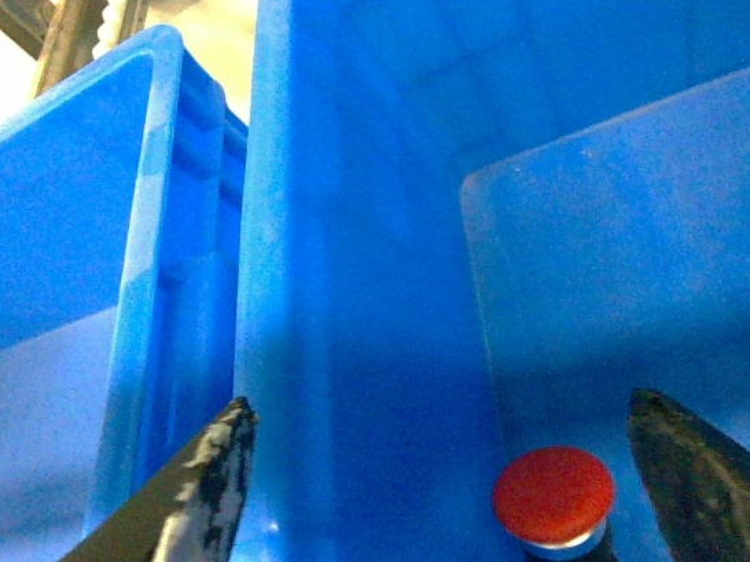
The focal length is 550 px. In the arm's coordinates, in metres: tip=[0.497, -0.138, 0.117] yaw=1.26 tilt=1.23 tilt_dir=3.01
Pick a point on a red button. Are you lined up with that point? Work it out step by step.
Red button: pixel (555, 498)
Going straight down, the gripper lands at: (521, 483)
Offset right in the picture ~ 0.008 m
Offset up in the picture ~ -0.005 m
Picture right, in the arm's axes = (cos(yaw), sin(yaw)) = (cos(1.26), sin(1.26)) = (0.306, 0.952)
Picture up, in the arm's axes = (-sin(yaw), cos(yaw)) = (-0.952, 0.306)
Move = offset right * picture right + offset up * picture up = 0.008 * (0.306, 0.952) + (-0.005) * (-0.952, 0.306) = (0.007, 0.006) m
New position = tip + move = (0.497, -0.138) + (0.007, 0.006) = (0.504, -0.132) m
Distance to move = sqrt(0.007**2 + 0.006**2) = 0.009 m
Lined up (within 0.02 m)? 0.009 < 0.02, so yes
